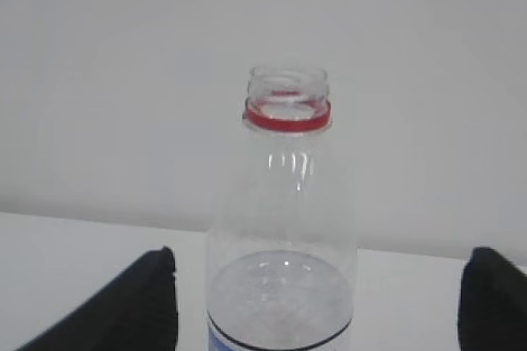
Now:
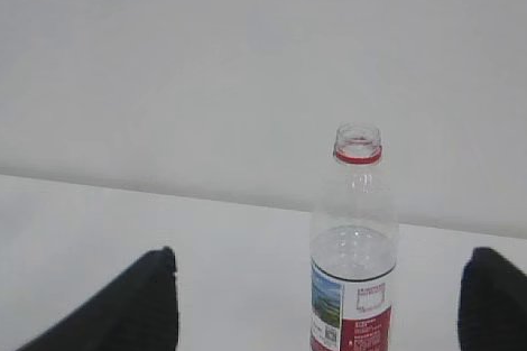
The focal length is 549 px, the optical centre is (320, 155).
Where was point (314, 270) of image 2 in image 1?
[213, 335]
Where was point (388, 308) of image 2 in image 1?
out of view
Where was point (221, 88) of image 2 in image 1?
[97, 65]
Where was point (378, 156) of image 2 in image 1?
[324, 119]
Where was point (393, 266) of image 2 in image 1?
[347, 322]
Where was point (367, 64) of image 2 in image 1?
[301, 30]
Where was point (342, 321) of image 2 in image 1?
out of view
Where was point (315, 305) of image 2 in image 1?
out of view
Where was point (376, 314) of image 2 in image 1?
out of view
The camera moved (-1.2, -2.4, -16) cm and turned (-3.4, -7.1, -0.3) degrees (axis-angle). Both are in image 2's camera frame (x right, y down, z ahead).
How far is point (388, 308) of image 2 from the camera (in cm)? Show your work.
In image 1: out of view, so can't triangulate
Depth ≈ 39.5 cm
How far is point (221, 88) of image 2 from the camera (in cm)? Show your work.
In image 1: (97, 65)
Lens distortion: small
With the camera's turn undone = (97, 65) rotated by (3.4, 7.1, 0.3) degrees = (171, 35)
Shift in y = 35 − 88 = -53 px
Pixels from centre = 35 − 155 = -120 px
Depth = (focal length × move down − pixels from centre × move ahead) ÷ shift = (549 × (-2.4) − (-120) × (-16)) ÷ (-53) = (-1317.6 − 1920) ÷ (-53) = -3237.6 ÷ (-53) = 61.1 cm
